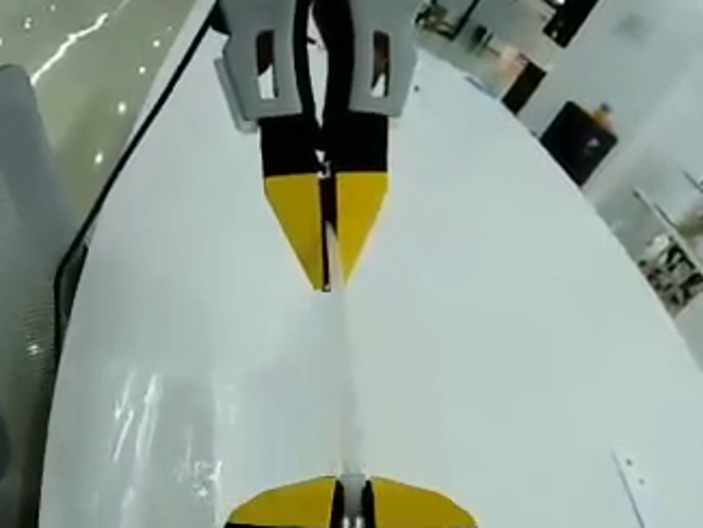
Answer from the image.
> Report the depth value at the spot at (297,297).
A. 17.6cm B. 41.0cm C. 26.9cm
B
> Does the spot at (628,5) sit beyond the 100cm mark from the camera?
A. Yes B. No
A
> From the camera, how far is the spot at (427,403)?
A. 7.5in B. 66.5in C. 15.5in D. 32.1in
C
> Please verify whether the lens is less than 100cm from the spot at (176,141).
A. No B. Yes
B
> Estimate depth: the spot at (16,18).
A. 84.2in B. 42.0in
A
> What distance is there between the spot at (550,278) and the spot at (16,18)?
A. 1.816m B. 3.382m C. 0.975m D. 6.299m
B
